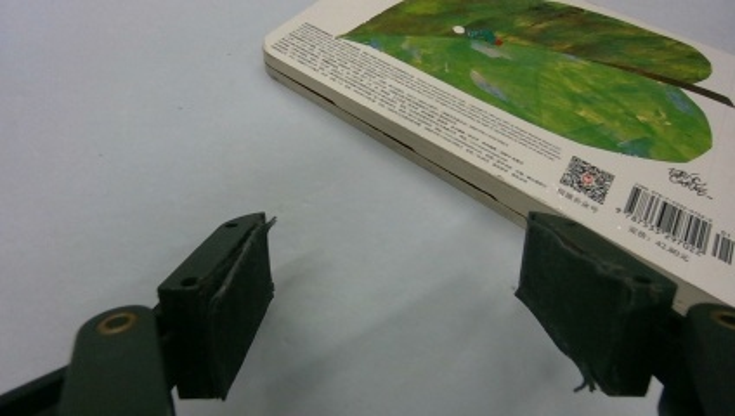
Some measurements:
need distance the surface at (221, 196) to the surface at (285, 179)
Answer in cm. Round it.
Measured in 3D, the distance from the surface at (221, 196) to the surface at (285, 179) is 3 centimeters.
Find the distance between the surface at (441, 323) and the camera. Answer in cm. Round it.
The z-distance from the camera to the surface at (441, 323) is 17 centimeters.
Does the surface at (597, 101) appear deeper in the image than the surface at (224, 342)? Yes or no?
yes
If you measured straight from the surface at (368, 97) to the surface at (224, 342) with a ruler, what would you get? Answer in cm. Round it.
Taking depth into account, the surface at (368, 97) and the surface at (224, 342) are 17 centimeters apart.
